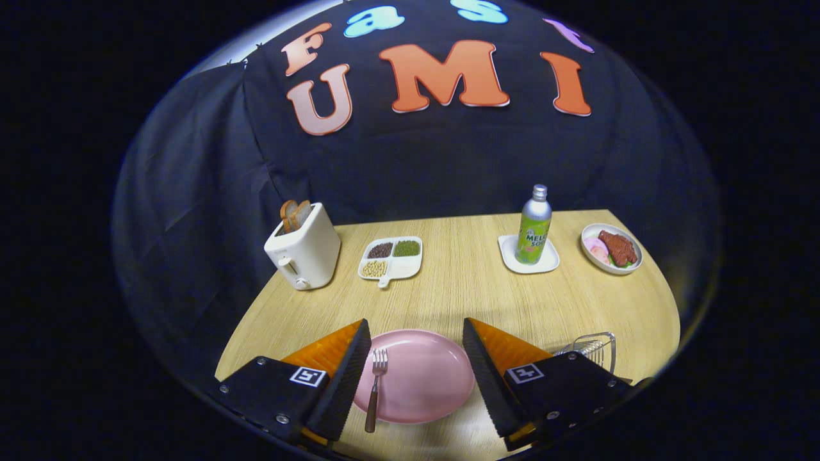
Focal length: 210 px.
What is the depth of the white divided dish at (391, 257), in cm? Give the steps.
Physical span ≈ 16.2 cm
Edge pixels: (359, 263), (422, 261)
Span in pixels = sqrt((422 - 359)^2 + (263 - 261)^2) = 63 px
Distance = focal length * physical span / span in pixels = 210 * 16.2 / 63 = 54.0 cm
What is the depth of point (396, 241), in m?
0.583
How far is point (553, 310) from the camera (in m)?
0.305
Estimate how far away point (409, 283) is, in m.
0.453
